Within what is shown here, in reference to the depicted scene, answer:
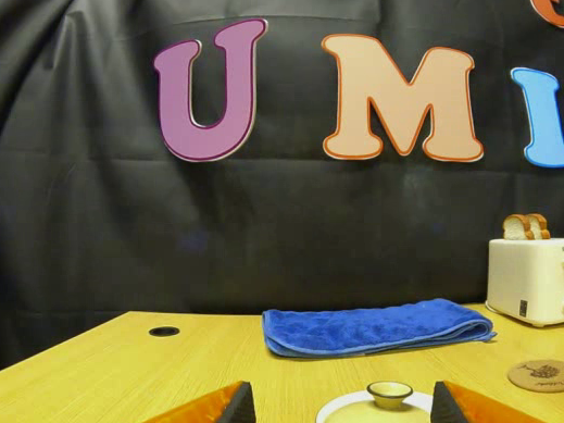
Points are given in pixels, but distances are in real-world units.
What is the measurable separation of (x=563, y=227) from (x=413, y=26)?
0.647m

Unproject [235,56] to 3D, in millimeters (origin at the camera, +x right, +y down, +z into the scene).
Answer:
(-113, -378, 679)

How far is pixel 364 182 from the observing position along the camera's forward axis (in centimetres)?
65.8

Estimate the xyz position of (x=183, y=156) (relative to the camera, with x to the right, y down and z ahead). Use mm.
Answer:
(-200, -127, 673)

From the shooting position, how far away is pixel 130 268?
2.198ft

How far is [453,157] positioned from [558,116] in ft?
1.178

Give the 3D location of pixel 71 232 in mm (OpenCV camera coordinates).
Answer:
(-456, 37, 648)

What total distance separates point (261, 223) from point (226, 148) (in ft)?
0.590

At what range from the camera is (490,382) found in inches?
10.73

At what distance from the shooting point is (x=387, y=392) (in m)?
0.159

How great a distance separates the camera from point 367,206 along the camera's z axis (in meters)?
0.656

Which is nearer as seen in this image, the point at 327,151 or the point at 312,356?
the point at 312,356

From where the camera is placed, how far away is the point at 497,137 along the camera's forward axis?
0.646 m

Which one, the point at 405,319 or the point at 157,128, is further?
the point at 157,128

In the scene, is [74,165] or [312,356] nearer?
[312,356]

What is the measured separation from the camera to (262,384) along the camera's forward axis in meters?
0.336

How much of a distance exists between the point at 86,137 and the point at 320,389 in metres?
0.708

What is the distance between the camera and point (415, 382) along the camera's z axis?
30.9cm

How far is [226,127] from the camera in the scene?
670 millimetres

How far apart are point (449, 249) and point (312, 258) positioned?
11.10 inches

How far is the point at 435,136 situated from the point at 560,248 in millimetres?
360
